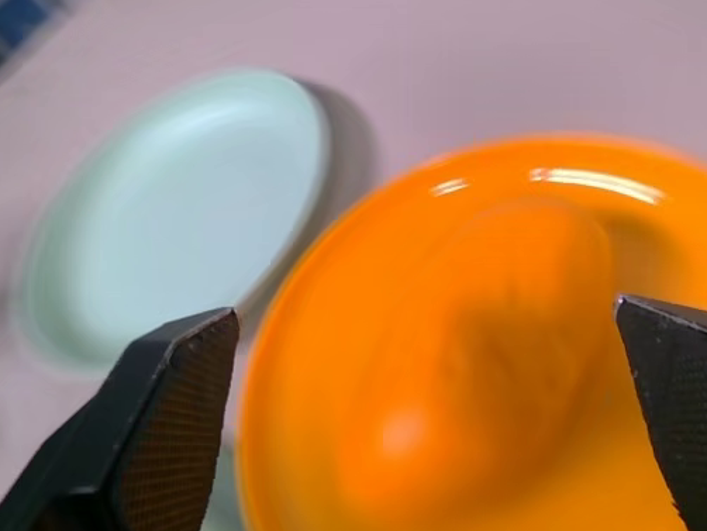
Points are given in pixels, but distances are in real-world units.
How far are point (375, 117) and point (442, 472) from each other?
205 mm

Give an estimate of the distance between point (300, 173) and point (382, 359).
140 mm

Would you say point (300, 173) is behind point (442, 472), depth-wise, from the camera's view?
Yes

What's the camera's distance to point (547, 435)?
157 mm

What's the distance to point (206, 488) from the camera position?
81 mm

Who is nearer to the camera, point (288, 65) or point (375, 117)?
Point (375, 117)

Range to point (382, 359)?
178 mm

